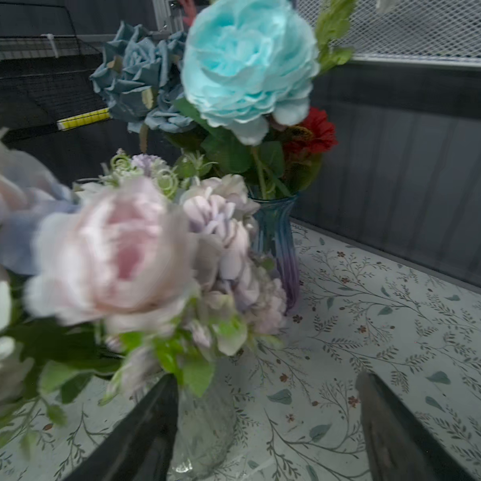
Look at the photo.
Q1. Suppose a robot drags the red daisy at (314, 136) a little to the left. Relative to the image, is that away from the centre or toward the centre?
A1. toward the centre

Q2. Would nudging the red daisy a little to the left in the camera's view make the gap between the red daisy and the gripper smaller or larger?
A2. smaller

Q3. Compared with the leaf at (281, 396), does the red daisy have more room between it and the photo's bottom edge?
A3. yes

